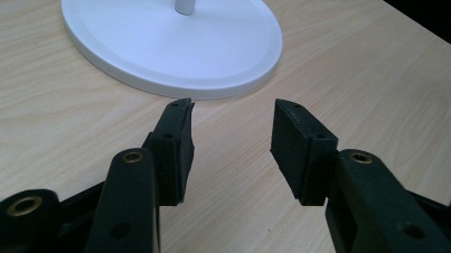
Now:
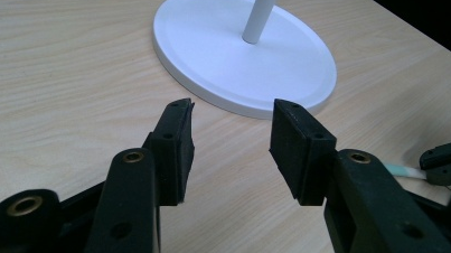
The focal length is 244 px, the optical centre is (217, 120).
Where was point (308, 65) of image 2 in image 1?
[251, 34]
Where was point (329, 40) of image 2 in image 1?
[277, 7]
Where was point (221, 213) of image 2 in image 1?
hidden
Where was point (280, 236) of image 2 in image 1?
[217, 232]
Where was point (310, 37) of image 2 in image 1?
[255, 4]
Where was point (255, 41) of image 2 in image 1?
[190, 12]
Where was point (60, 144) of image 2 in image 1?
out of view
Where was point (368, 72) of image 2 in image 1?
[319, 38]
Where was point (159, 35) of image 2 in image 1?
[68, 11]
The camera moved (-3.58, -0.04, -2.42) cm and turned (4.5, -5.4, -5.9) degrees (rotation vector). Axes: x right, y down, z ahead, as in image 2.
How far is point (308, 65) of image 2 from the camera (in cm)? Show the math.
In image 1: (251, 34)
Lens distortion: small
Without the rotation = (251, 34) rotated by (-4.5, 5.4, 5.9) degrees = (281, 59)
Shift in x = 281 − 308 = -27 px
Pixels from centre = 281 − 217 = 64 px
Depth = (focal length × move right − pixels from centre × move ahead) ÷ shift = (244 × (-3.58) − 64 × (-2.42)) ÷ (-27) = (-873.52 − (-154.88)) ÷ (-27) = -718.64 ÷ (-27) = 26.6 cm
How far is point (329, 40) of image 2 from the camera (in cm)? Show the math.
In image 1: (277, 7)
Lens distortion: small
Without the rotation = (277, 7) rotated by (-4.5, 5.4, 5.9) degrees = (310, 34)
Shift in x = 310 − 329 = -19 px
Pixels from centre = 310 − 217 = 93 px
Depth = (focal length × move right − pixels from centre × move ahead) ÷ shift = (244 × (-3.58) − 93 × (-2.42)) ÷ (-19) = (-873.52 − (-225.06)) ÷ (-19) = -648.46 ÷ (-19) = 34.1 cm
